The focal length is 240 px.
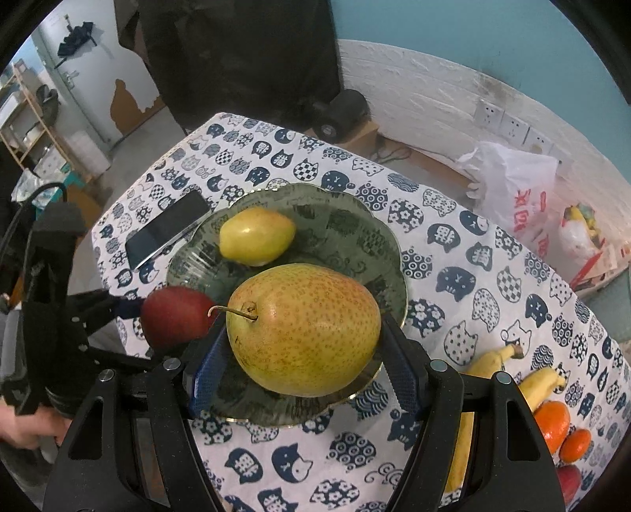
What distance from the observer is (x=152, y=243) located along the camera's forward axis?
0.322m

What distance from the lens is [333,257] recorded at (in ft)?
0.878

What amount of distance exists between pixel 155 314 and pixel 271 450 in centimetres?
15.7

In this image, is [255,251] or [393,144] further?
[393,144]

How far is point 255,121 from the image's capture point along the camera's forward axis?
40.3 cm

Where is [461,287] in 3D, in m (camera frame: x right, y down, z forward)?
(0.148, 0.030, 0.194)

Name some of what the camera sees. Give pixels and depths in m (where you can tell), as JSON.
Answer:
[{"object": "red apple", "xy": [569, 480]}, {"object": "large speckled pear", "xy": [303, 327], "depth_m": 0.077}, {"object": "plate", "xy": [346, 236], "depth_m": 0.273}, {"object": "white plastic bag", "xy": [516, 189]}]

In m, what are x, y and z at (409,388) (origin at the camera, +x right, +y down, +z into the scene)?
(0.035, 0.044, 0.067)

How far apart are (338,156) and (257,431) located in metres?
0.339

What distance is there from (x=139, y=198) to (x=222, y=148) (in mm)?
191

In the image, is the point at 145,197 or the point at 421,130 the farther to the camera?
the point at 421,130

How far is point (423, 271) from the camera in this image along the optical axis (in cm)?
22.5

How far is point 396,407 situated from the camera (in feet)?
0.521

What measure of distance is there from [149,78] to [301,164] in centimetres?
242.4

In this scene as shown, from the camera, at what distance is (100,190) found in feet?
4.135

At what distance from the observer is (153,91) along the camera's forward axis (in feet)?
5.290

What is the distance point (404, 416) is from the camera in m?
0.155

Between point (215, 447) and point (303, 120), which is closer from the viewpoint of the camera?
point (215, 447)
